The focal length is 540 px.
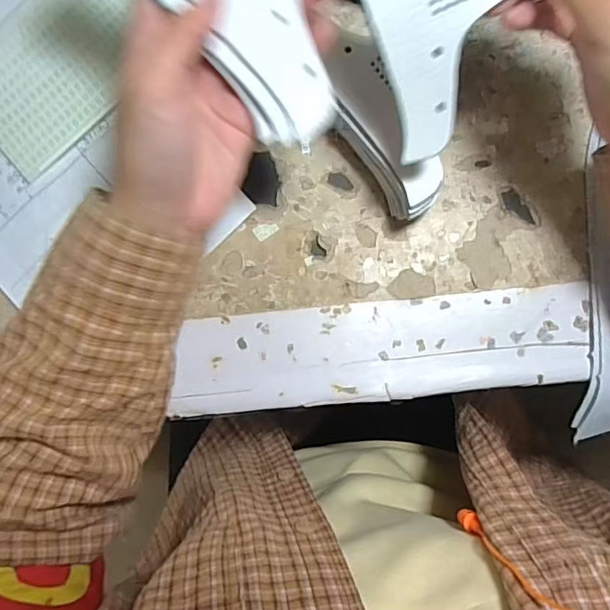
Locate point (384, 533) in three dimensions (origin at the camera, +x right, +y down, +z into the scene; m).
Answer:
(0.043, 0.121, 0.279)

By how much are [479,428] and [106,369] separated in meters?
0.23

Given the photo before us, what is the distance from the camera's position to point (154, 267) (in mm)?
271

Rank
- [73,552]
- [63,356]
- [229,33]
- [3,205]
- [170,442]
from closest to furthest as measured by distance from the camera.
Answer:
[229,33] < [63,356] < [73,552] < [3,205] < [170,442]

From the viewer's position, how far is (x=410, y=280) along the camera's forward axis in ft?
1.10

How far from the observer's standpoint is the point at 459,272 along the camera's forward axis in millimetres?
336

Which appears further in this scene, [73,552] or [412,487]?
[412,487]

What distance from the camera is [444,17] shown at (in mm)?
247

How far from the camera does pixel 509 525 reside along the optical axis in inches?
9.84

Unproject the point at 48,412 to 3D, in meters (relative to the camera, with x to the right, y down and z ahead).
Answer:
(-0.126, 0.054, 0.280)

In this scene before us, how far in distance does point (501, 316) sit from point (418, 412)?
0.832 ft

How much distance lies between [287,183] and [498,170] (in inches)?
5.33

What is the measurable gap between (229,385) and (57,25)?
0.24 m

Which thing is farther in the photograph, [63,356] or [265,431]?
[265,431]

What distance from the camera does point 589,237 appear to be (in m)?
0.33

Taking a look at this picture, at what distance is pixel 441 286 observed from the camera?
0.34m

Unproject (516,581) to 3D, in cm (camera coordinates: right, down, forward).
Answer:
(8.9, 11.5, 21.5)

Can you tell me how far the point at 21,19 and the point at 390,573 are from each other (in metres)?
0.38

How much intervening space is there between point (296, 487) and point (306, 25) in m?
0.26

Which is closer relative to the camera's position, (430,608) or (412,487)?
(430,608)

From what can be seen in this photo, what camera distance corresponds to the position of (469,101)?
345mm

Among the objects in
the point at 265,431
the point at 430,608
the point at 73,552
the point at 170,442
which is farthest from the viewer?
the point at 170,442

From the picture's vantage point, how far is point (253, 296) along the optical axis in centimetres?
34.0
